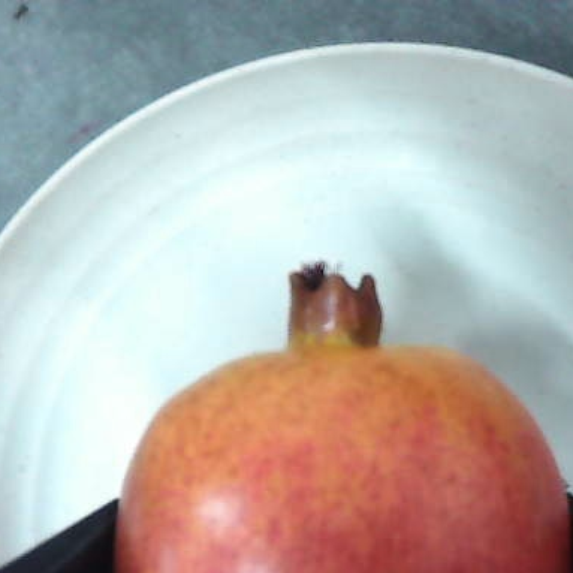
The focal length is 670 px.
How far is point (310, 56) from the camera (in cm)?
14.6
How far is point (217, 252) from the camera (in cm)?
16.7
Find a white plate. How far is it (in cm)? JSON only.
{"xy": [539, 231], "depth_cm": 15.5}
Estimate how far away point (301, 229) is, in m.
0.17
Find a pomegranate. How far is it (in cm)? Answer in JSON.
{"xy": [343, 542], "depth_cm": 8.4}
